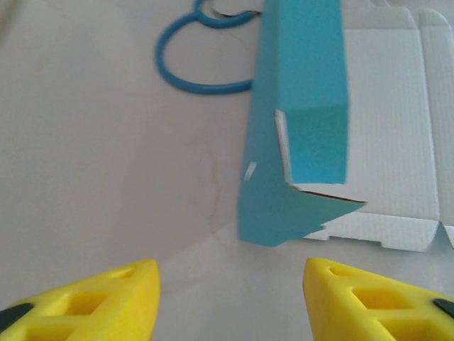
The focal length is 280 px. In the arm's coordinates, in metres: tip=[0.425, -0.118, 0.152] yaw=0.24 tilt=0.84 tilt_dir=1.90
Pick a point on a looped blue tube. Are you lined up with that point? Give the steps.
Looped blue tube: pixel (197, 15)
Going straight down, the gripper lands at: (249, 280)
Error right in the picture ≈ -0.047 m
Error up in the picture ≈ 0.282 m
Picture right, in the arm's axes = (cos(yaw), sin(yaw)) = (cos(0.24), sin(0.24)) = (0.971, 0.238)
Picture up, in the arm's axes = (-sin(yaw), cos(yaw)) = (-0.238, 0.971)
Move = error right · picture right + error up · picture up = -0.047 · (0.971, 0.238) + 0.282 · (-0.238, 0.971) = (-0.113, 0.263) m
New position = tip + move = (0.425, -0.118) + (-0.113, 0.263) = (0.312, 0.145) m
Length of the move = √((-0.113)² + 0.263²) = 0.286 m
Lined up (within 0.02 m)? 0.286 ≥ 0.02, so no
